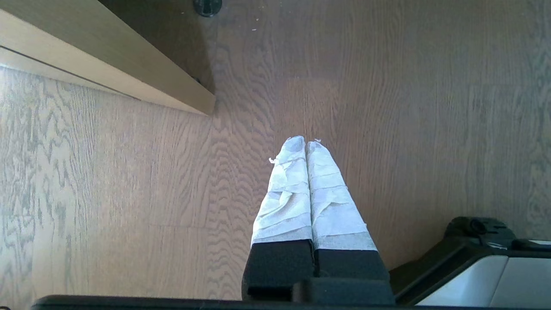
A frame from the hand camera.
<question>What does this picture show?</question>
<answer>It shows a robot gripper with white-wrapped fingers above a wood-grain floor, with the edge of a wooden panel at the upper left.</answer>
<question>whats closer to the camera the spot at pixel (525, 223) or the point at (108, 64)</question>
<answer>the point at (108, 64)</answer>
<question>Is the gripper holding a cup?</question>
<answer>No, the gripper isn't holding a cup.</answer>
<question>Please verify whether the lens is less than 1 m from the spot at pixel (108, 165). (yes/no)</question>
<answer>yes</answer>
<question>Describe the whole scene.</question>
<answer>The camera looks down at a brown floor with a wood-grain pattern. A black gripper whose two closed fingers are wrapped in white tape reaches in from the bottom edge. A light wooden panel juts in at the upper left, and a black and light grey object sits at the lower right.</answer>
